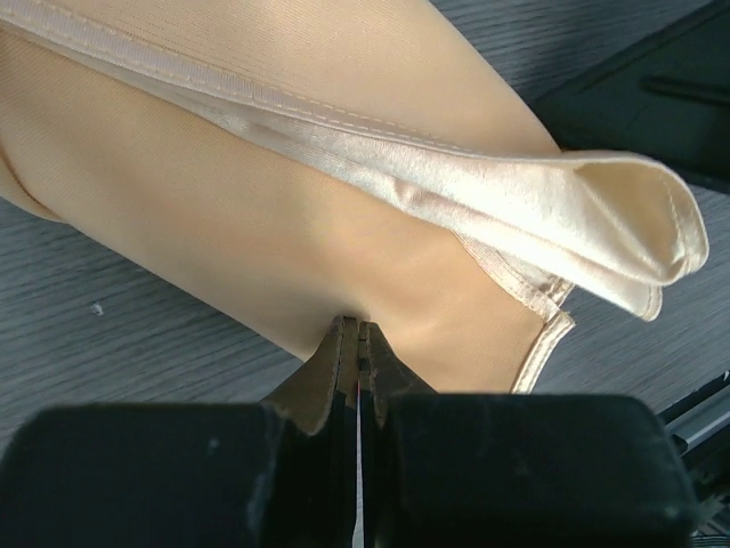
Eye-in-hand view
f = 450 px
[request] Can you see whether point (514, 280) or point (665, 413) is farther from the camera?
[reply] Farther: point (665, 413)
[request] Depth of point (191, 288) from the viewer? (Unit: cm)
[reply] The camera is 12.5 centimeters from point (191, 288).
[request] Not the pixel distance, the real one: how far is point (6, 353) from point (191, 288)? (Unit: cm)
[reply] Looks like 4.8 centimeters.
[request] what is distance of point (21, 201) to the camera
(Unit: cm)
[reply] 10.3 centimeters or so.
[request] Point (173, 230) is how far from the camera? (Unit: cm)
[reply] 11.4 centimeters, roughly.
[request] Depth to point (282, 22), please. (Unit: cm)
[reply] Roughly 10.6 centimeters.
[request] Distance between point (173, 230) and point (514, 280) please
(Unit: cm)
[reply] The distance is about 12.0 centimeters.
